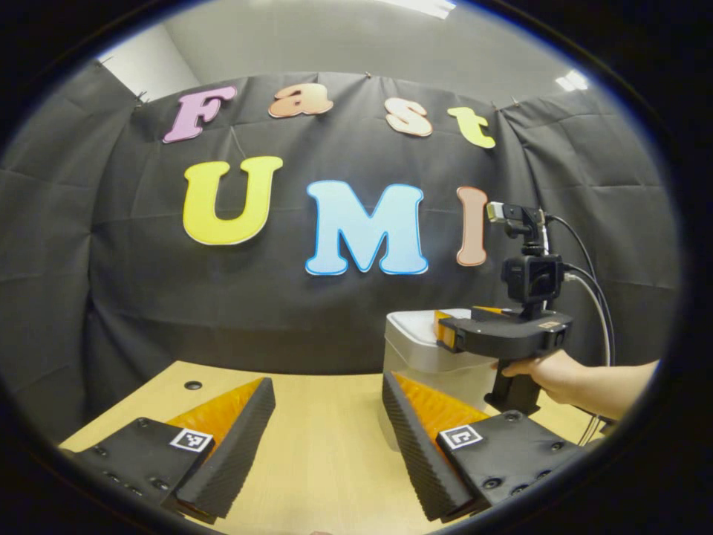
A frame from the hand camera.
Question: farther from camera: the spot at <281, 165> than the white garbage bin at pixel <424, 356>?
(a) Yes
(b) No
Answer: a

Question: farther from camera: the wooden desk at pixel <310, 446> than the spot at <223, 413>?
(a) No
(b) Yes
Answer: b

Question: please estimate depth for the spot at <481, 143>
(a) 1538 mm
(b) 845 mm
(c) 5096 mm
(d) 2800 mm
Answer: b

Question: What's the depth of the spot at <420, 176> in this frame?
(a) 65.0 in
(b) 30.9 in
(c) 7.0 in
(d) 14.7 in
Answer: b

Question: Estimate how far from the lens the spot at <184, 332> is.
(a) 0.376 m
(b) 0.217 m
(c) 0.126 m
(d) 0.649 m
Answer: d

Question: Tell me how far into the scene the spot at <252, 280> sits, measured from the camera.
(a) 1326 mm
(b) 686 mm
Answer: b

